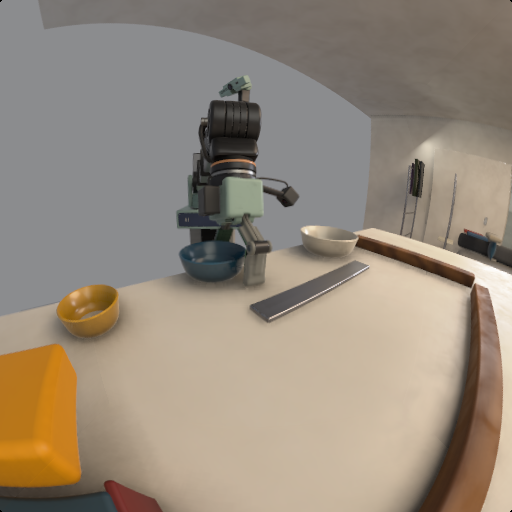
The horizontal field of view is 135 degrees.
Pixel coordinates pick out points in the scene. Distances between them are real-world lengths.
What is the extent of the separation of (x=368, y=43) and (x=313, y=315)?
103.17 inches

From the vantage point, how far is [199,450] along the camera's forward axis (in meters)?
0.079

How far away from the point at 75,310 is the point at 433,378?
33.2cm

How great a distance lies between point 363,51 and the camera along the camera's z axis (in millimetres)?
1369

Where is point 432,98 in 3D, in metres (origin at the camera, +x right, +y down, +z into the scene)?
(2.563, -2.287, 1.796)

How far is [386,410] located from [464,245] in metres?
4.124

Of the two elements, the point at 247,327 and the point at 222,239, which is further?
the point at 222,239

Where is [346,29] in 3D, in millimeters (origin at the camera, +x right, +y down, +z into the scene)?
(833, -2085, 1079)

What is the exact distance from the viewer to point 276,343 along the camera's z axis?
166 mm

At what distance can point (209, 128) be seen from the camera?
0.246 meters

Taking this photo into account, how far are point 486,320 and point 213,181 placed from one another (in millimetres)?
366

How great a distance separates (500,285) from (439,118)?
4.209 metres

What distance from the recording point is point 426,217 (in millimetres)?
3038

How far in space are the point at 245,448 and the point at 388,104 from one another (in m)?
4.323

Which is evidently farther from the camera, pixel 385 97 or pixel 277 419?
pixel 385 97

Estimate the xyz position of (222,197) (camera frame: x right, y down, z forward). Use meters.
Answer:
(-0.041, -0.071, 0.255)

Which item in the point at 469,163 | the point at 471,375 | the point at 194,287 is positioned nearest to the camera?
the point at 471,375

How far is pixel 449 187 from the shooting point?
248.6 centimetres

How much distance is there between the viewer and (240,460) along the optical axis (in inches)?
2.97

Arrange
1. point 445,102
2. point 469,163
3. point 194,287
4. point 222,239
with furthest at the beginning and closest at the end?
point 469,163 → point 445,102 → point 222,239 → point 194,287

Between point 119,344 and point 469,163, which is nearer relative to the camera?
point 119,344

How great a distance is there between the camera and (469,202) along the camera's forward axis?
2.243 m

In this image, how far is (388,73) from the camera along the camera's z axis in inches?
65.01
